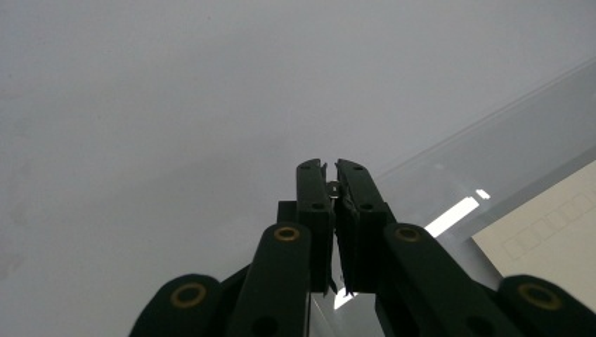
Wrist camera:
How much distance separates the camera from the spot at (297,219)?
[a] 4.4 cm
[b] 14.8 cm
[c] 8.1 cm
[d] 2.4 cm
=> [c]
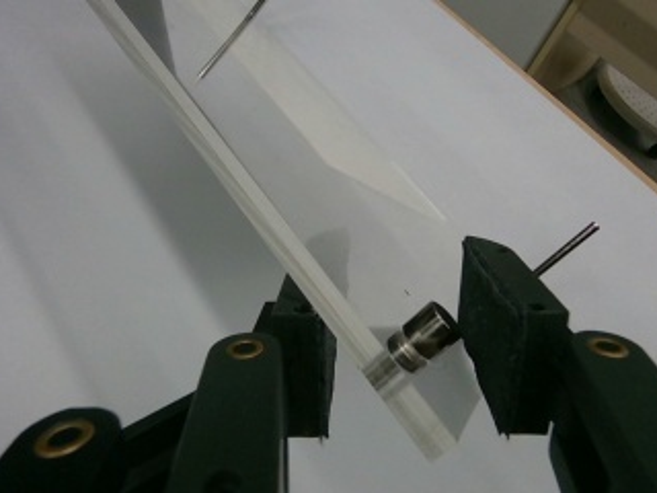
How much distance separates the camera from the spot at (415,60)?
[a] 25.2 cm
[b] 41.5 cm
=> [b]
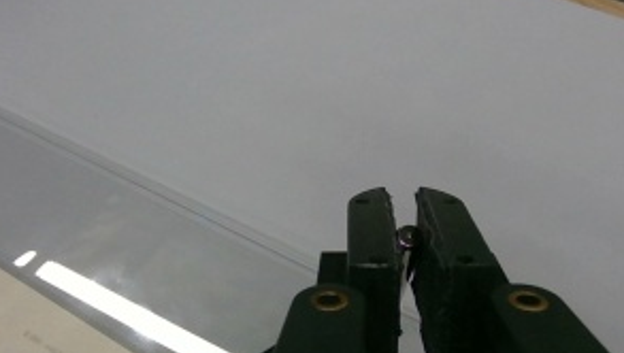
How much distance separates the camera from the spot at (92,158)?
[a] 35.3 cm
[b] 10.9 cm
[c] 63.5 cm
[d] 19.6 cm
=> [d]
